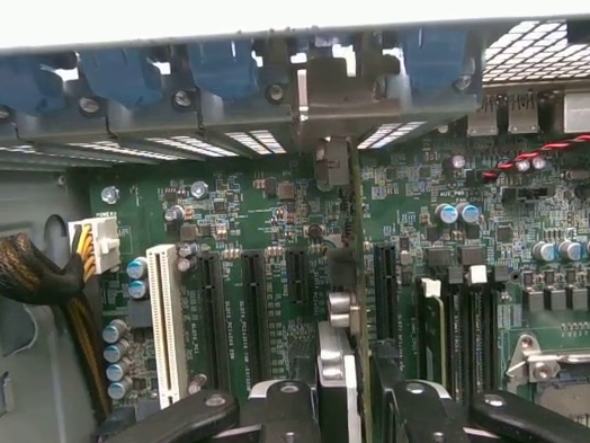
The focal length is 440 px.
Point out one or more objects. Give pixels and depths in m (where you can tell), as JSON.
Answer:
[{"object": "green motherboard", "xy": [589, 203], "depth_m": 0.201}, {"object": "gpu", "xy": [340, 331]}]

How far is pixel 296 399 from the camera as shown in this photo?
10.5cm

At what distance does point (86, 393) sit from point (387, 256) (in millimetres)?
154

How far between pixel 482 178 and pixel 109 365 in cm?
19.3

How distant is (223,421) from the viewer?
0.308 feet

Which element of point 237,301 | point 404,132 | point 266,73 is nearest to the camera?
point 266,73

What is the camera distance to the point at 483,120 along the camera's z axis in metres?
0.185

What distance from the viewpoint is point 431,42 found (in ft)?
0.261

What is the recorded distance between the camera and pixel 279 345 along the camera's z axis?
0.213m

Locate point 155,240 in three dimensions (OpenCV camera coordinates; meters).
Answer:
(-0.065, 0.009, 0.211)

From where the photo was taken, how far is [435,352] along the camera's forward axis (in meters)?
0.191

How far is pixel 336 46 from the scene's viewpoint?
9.3 centimetres

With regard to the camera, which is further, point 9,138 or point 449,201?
point 449,201

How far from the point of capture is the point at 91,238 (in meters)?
0.188

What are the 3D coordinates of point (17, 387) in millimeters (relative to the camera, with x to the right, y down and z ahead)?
(-102, 61, 167)

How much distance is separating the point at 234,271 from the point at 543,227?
0.482 ft

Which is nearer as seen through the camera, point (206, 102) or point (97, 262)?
point (206, 102)

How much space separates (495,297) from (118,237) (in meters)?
0.178
